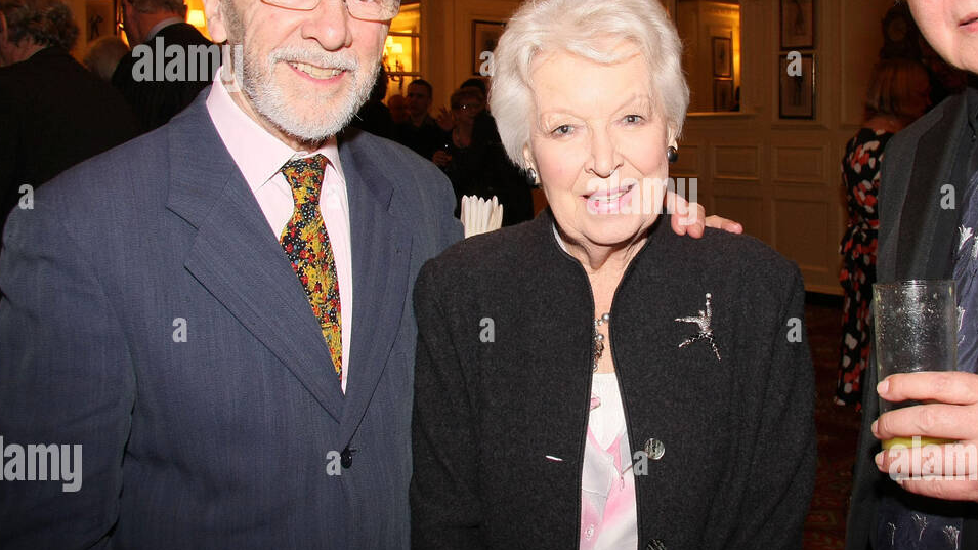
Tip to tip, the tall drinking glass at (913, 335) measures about 131 millimeters.
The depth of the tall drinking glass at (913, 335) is 953 millimeters.
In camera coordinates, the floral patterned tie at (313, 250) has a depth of 1146 millimeters.
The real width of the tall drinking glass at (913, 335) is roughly 64 millimeters.
